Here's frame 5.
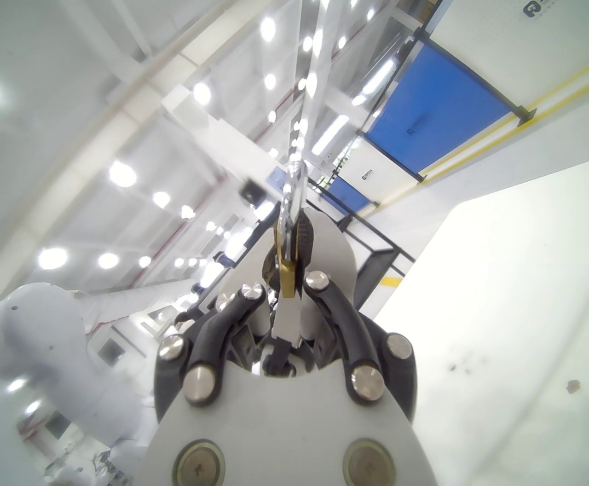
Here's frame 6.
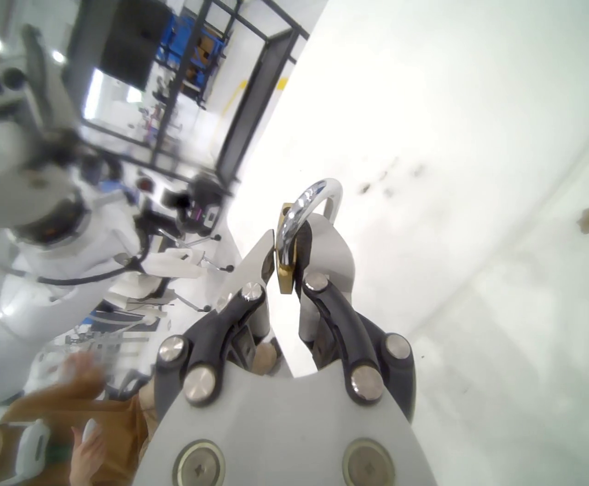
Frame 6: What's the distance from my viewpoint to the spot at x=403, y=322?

0.16 meters

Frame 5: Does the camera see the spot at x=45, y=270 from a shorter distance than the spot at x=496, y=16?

no

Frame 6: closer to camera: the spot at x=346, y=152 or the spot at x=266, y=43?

the spot at x=346, y=152

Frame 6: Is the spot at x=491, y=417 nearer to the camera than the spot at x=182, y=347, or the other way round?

the spot at x=182, y=347

